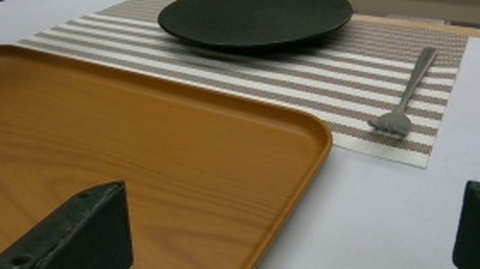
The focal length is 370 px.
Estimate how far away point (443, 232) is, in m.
0.186
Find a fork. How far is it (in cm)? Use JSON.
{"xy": [407, 95], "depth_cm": 28.4}
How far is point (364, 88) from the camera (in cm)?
30.4
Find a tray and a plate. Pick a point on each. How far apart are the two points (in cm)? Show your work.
Tray: at (24, 137), depth: about 25.8 cm
Plate: at (256, 12), depth: about 43.4 cm
Offset in the image plane: about 22.8 cm
Depth offset = 43.4 - 25.8 = 17.6 cm
Total distance = sqrt(offset in the image plane^2 + depth offset^2) = sqrt(22.8^2 + 17.6^2) = 28.8 cm
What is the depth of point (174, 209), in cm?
19.9
